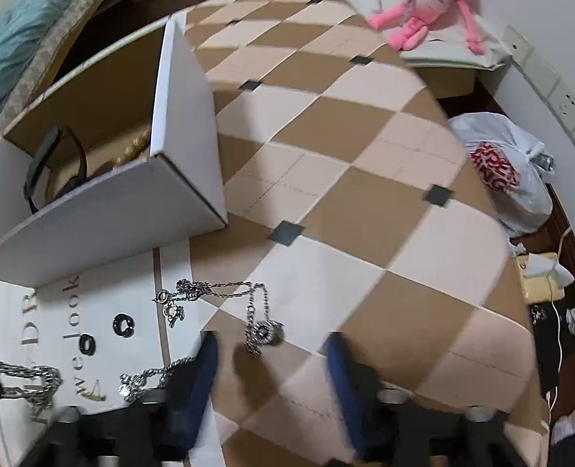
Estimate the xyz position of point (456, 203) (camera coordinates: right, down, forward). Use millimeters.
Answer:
(89, -18, 139)

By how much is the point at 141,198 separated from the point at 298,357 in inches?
3.87

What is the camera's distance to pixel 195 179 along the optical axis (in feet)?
0.393

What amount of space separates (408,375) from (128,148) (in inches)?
8.67

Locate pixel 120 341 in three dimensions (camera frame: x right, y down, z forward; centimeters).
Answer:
(-9.7, 6.1, 14.4)

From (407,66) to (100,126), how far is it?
0.239 metres

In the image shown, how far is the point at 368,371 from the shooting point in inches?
3.38

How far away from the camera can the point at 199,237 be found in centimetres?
15.8

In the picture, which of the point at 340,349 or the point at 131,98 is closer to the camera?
the point at 340,349

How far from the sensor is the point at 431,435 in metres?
0.058

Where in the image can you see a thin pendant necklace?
[260,321]

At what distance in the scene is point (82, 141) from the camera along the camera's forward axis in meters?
0.199

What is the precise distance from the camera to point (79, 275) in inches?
6.52

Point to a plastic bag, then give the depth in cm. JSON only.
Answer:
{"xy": [501, 167], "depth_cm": 41.2}

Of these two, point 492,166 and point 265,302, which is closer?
point 265,302

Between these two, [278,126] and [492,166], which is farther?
[492,166]

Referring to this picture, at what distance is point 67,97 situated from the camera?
0.157m

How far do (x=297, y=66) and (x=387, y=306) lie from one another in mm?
175

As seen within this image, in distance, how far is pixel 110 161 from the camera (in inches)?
7.65
